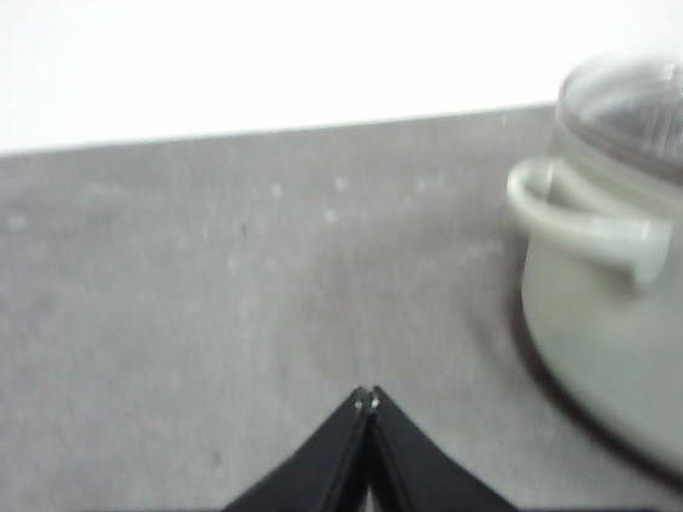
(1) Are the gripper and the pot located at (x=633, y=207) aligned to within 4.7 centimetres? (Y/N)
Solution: N
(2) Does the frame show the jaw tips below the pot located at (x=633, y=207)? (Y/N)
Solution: Y
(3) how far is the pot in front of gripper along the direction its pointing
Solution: 9.0 centimetres
